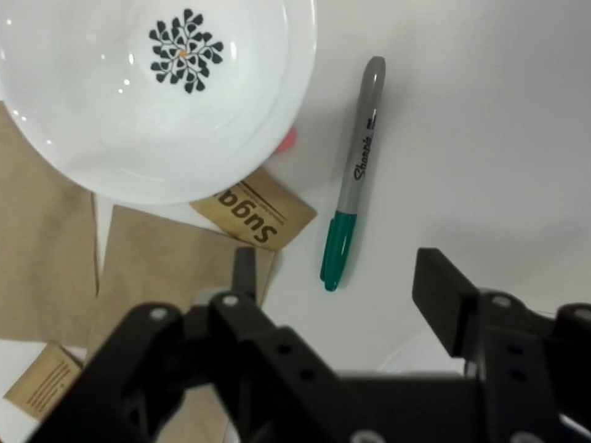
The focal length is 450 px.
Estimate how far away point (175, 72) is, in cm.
25.5
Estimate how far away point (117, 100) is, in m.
0.25
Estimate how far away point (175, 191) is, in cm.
21.6
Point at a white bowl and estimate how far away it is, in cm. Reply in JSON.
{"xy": [144, 117], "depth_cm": 25.8}
